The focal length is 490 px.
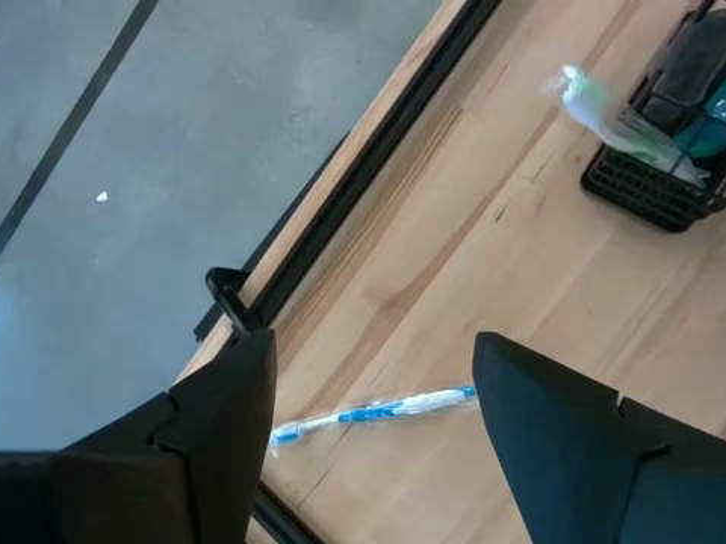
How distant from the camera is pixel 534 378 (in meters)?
0.083

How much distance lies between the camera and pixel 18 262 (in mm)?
1700

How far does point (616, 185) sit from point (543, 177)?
2.20 inches

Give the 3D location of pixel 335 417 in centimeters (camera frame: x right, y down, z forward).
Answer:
(-2.5, 12.7, 42.4)

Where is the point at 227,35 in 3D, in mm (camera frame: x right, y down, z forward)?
(-436, -760, 1547)

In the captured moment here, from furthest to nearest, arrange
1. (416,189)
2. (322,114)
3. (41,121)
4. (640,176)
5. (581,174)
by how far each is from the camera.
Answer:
1. (41,121)
2. (322,114)
3. (416,189)
4. (581,174)
5. (640,176)

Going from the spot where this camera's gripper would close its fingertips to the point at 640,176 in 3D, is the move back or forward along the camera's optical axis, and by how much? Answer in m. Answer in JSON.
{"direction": "forward", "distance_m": 0.243}

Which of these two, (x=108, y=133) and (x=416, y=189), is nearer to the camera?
(x=416, y=189)

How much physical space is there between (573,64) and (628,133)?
12.1cm

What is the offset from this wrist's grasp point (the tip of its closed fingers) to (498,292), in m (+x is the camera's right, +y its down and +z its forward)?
(0.106, -0.003, 0.296)

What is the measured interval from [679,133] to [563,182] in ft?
0.286

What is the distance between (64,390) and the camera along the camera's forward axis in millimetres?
1584

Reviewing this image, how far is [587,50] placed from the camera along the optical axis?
1.331 ft

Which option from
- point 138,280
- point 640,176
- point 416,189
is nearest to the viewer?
point 640,176

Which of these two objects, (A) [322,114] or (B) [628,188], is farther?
(A) [322,114]

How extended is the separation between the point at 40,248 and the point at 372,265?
1707mm

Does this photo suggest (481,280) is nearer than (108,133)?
Yes

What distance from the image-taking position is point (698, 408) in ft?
1.183

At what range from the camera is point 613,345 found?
1.243 ft

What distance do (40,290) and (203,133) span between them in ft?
2.700

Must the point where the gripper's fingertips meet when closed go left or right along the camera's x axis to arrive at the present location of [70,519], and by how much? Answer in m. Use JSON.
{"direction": "left", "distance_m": 0.025}

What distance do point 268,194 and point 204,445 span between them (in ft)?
4.722

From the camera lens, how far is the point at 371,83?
1395mm

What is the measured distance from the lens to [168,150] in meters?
1.570

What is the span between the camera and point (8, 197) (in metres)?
1.748

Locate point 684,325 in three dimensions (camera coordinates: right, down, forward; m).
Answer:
(0.233, 0.039, 0.368)

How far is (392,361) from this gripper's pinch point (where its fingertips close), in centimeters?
31.8
